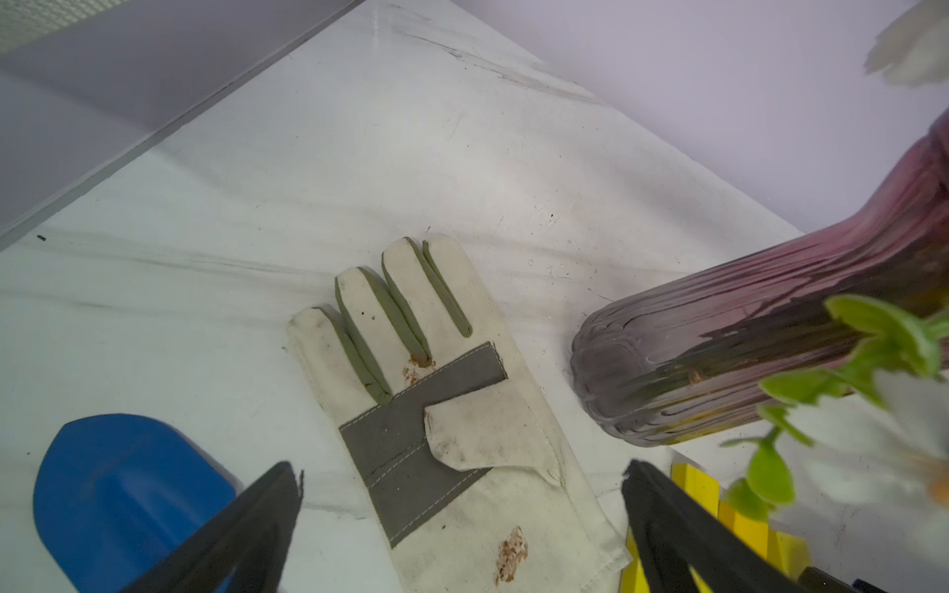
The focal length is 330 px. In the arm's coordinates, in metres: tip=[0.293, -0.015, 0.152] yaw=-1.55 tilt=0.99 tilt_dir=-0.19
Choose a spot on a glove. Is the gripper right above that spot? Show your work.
Glove: at (492, 520)
Where the gripper would land: (404, 481)
Gap right in the picture ≈ 0.060 m
Gap up in the picture ≈ -0.022 m
Picture right, in the arm's axes = (cos(yaw), sin(yaw)) = (cos(-1.55), sin(-1.55)) = (0.021, -1.000)
Picture up, in the arm's axes = (-sin(yaw), cos(yaw)) = (1.000, 0.021)
Move = gap right × picture right + gap up × picture up = 0.060 × (0.021, -1.000) + (-0.022) × (1.000, 0.021) = (-0.021, -0.060) m
New position = tip + move = (0.293, -0.015) + (-0.021, -0.060) = (0.272, -0.075) m
Length of the move = √((-0.021)² + (-0.060)²) = 0.064 m
Lined up (within 0.02 m)? 0.064 ≥ 0.02, so no
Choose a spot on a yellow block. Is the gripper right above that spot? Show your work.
Yellow block: at (789, 557)
Where the gripper would land: (404, 481)
Gap right in the picture ≈ 0.295 m
Gap up in the picture ≈ -0.051 m
Picture right, in the arm's axes = (cos(yaw), sin(yaw)) = (cos(-1.55), sin(-1.55)) = (0.021, -1.000)
Picture up, in the arm's axes = (-sin(yaw), cos(yaw)) = (1.000, 0.021)
Move = gap right × picture right + gap up × picture up = 0.295 × (0.021, -1.000) + (-0.051) × (1.000, 0.021) = (-0.045, -0.296) m
New position = tip + move = (0.293, -0.015) + (-0.045, -0.296) = (0.248, -0.311) m
Length of the move = √((-0.045)² + (-0.296)²) = 0.299 m
Lined up (within 0.02 m)? 0.299 ≥ 0.02, so no
